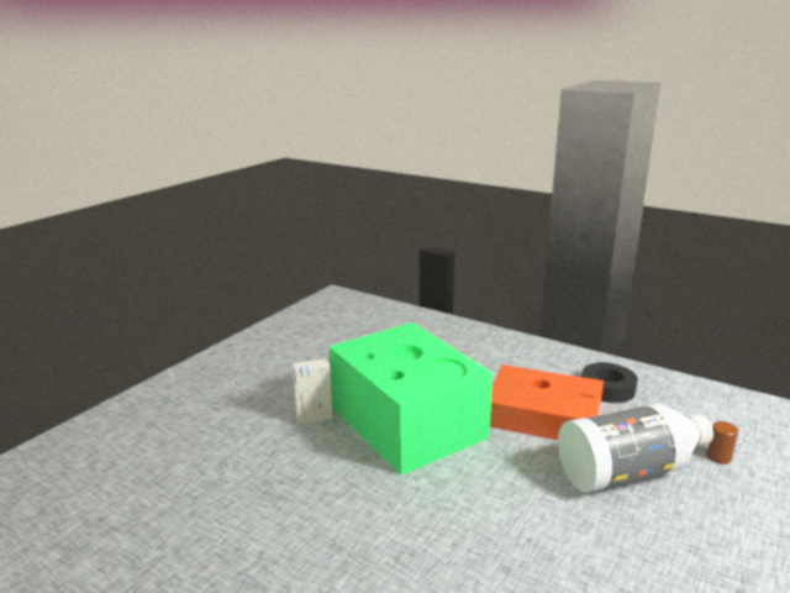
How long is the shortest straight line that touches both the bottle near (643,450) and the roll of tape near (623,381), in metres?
0.081 metres.

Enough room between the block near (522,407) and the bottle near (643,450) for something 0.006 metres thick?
Yes.

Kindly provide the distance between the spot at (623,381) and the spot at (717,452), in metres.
0.138 metres.

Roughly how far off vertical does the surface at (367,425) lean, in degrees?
0°.

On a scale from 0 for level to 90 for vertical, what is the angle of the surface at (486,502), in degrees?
0°.

